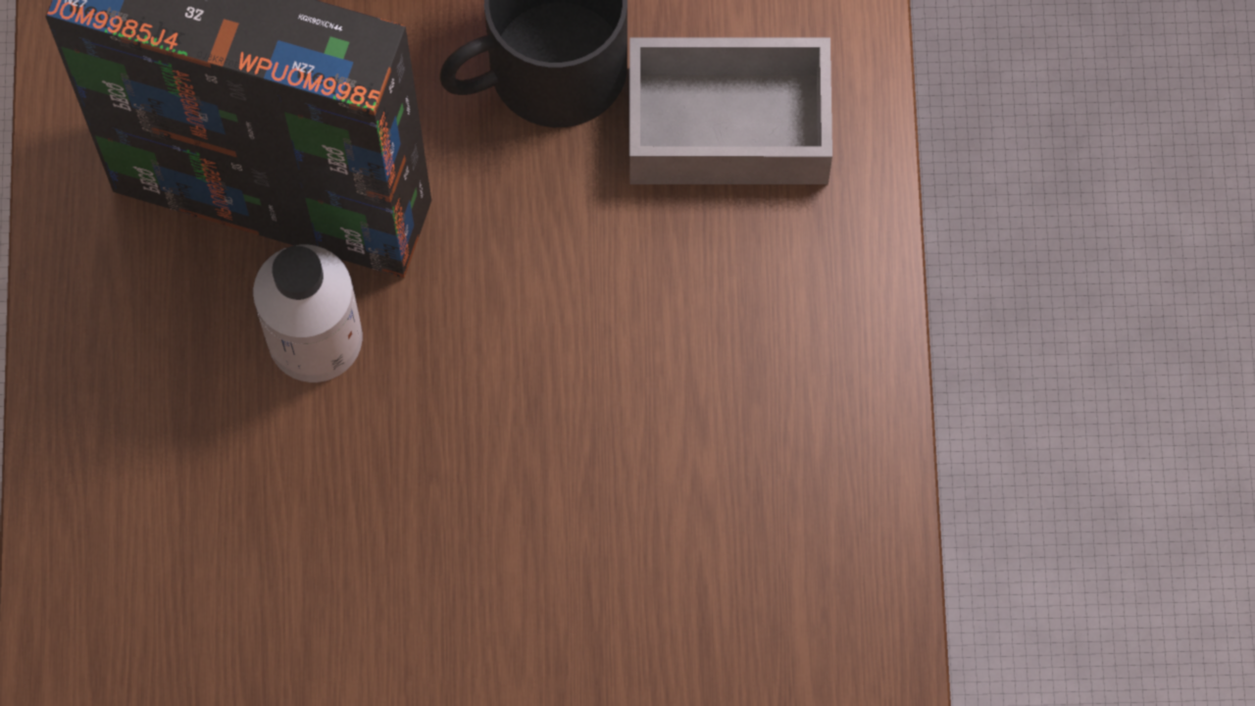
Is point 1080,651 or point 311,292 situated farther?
point 1080,651

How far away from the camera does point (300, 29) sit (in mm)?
2012

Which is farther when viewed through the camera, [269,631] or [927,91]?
[927,91]

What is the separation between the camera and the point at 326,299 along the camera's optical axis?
7.040 ft

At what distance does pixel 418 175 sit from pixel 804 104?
26.8 cm

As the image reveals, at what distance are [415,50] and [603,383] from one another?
0.852ft

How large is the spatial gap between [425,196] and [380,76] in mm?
250

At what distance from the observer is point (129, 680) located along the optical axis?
7.141 ft

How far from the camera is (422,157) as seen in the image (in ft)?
7.195

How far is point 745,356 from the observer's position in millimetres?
2243

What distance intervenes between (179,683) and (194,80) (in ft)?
1.266

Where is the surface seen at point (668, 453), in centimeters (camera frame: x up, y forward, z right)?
(-6.3, 222.3, 2.6)

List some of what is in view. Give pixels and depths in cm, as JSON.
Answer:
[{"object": "tray", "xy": [729, 111], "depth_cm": 229.3}, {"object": "mug", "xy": [548, 58], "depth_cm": 230.4}]

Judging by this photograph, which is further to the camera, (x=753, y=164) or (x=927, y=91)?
(x=927, y=91)

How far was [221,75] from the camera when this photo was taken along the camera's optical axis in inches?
79.44

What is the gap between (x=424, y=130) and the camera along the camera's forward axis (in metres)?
2.292

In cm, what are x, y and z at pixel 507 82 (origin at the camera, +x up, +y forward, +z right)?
(17.2, 225.5, -7.6)

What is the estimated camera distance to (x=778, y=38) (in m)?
2.259
